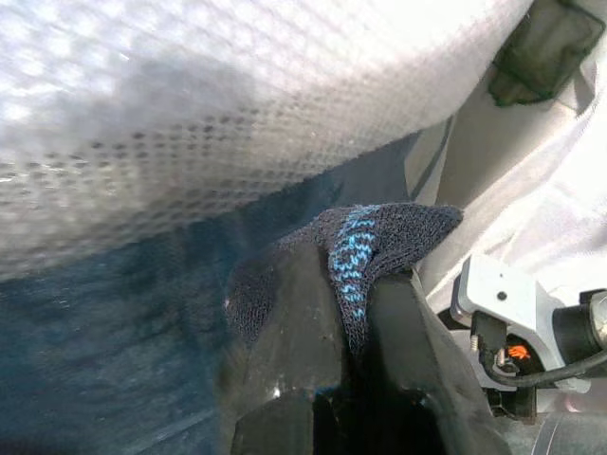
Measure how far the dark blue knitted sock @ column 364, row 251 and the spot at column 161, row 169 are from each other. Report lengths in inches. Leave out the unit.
4.7

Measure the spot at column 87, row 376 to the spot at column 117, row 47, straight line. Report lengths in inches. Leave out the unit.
8.2

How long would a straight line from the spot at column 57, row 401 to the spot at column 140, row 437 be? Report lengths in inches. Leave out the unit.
3.4

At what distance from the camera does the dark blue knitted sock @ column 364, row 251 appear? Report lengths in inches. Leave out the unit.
2.9

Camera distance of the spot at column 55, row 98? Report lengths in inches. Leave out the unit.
4.6

